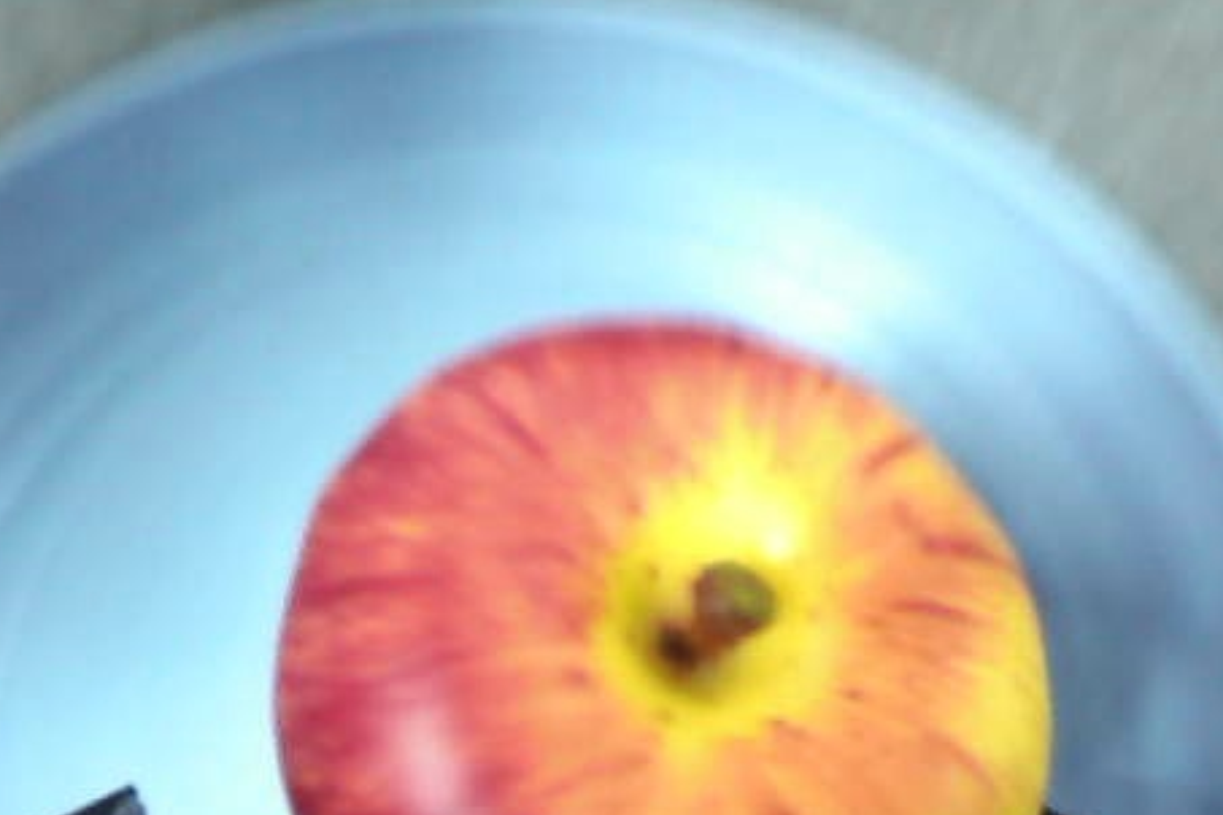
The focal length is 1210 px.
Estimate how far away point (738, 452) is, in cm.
10.1
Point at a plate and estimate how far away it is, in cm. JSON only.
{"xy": [103, 349], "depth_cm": 18.1}
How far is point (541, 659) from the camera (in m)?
0.095
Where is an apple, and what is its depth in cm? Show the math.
Location: (643, 703)
Endpoints: (278, 733), (1042, 669)
Size in pixels = sqrt((1042 - 278)^2 + (733 - 669)^2) = 767 px
Real size ≈ 6.4 cm
Depth = focal length * real size / size in pixels = 1210 * 6.4 / 767 = 10.1 cm
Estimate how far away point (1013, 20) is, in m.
0.183
